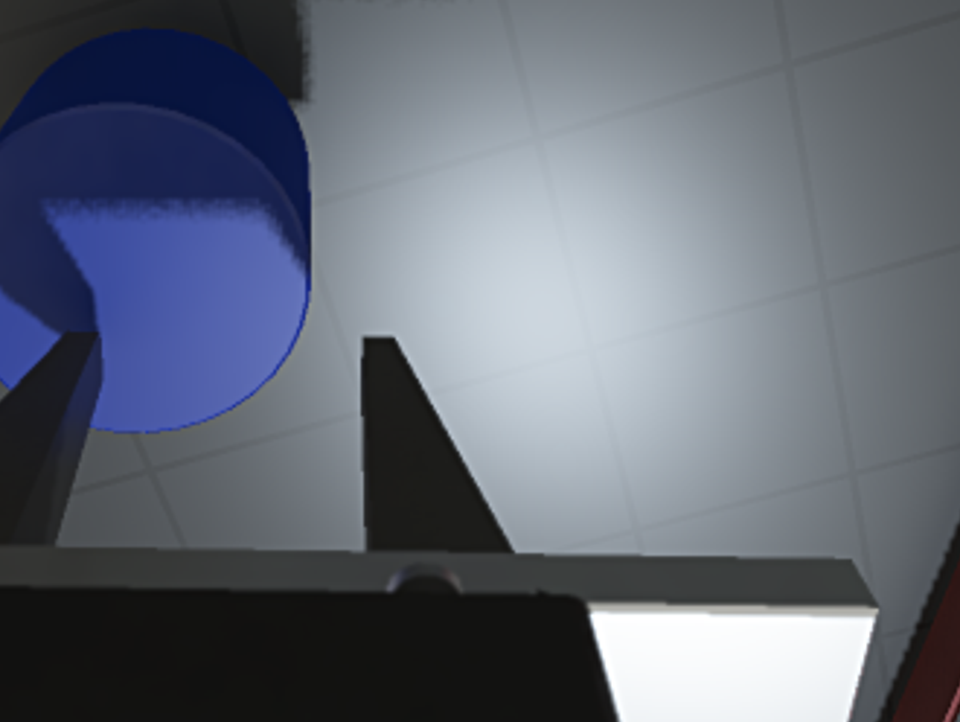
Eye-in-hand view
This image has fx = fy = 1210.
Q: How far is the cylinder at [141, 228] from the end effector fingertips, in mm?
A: 17 mm
